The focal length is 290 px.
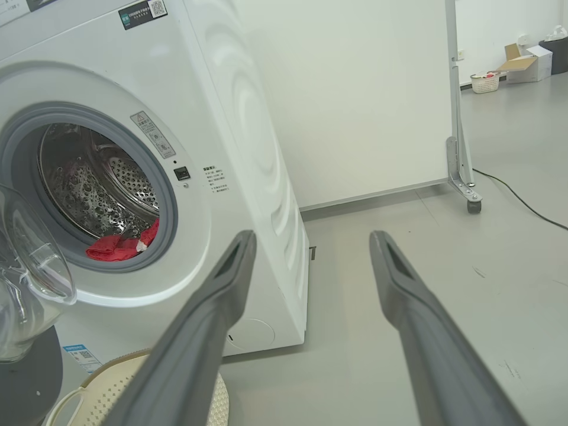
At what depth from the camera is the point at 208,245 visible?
53.2 centimetres

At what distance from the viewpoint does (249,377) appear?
24.08 inches

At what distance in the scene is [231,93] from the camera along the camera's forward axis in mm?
528

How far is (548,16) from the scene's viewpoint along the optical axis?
2.208 m

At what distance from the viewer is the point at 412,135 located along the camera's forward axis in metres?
0.953

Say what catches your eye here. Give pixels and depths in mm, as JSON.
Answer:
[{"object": "basket", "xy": [100, 384], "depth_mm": 572}, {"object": "clothes", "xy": [122, 245], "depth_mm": 630}]

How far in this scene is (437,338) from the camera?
65mm

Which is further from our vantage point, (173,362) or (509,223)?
(509,223)

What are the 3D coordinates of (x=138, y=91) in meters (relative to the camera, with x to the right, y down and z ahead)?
(-0.207, -0.172, 0.435)

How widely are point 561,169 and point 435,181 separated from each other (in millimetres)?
447

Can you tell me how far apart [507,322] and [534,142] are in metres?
1.103

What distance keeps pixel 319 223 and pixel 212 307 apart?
1092 millimetres

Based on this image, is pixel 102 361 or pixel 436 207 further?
pixel 436 207

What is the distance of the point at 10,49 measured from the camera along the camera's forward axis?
421 millimetres

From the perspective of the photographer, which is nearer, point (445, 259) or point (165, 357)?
point (165, 357)

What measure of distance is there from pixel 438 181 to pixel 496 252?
0.376m

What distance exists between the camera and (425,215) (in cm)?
98.0

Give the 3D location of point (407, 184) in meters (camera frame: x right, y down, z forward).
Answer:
(0.445, -0.104, 1.031)
